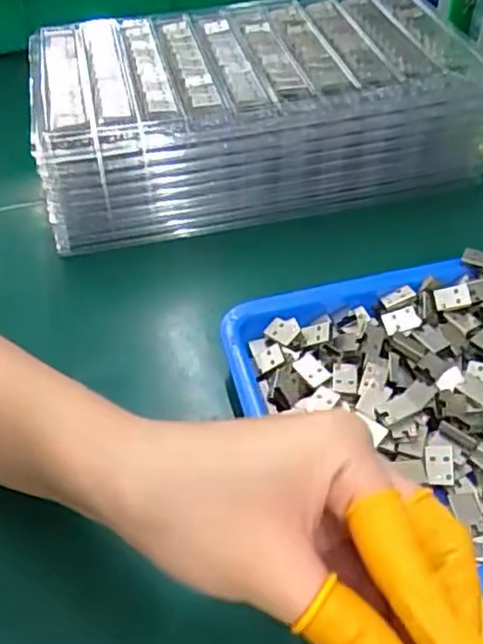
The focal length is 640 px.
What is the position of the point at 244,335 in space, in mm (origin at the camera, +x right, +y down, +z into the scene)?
(2, 7, 345)

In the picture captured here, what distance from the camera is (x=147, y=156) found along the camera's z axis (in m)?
0.387

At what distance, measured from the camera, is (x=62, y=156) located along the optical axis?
0.375m

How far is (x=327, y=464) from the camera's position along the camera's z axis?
0.616 feet

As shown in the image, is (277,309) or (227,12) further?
(227,12)

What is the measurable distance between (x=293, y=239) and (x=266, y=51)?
5.16 inches

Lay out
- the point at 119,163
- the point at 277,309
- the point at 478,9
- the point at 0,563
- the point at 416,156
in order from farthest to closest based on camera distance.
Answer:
the point at 478,9 > the point at 416,156 > the point at 119,163 > the point at 277,309 > the point at 0,563

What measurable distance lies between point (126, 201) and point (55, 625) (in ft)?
0.807

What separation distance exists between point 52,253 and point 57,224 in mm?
74

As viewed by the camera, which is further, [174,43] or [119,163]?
[174,43]

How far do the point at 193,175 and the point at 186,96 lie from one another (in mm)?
54

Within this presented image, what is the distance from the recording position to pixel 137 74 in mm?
424

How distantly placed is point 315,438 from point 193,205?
0.259 meters

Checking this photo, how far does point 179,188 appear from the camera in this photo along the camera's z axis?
40.7 centimetres

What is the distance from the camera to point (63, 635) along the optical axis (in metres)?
0.279

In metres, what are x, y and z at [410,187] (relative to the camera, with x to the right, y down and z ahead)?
(0.117, -0.093, 0.444)

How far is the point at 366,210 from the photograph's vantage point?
1.473ft

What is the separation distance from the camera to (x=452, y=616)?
0.555 ft

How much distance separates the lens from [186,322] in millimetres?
502

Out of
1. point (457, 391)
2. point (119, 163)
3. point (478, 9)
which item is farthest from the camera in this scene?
point (478, 9)

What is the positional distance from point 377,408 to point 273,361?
57 millimetres

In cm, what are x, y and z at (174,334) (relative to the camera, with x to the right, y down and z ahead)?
(-5.4, 1.0, 51.4)

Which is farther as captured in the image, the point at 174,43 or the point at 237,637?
the point at 174,43
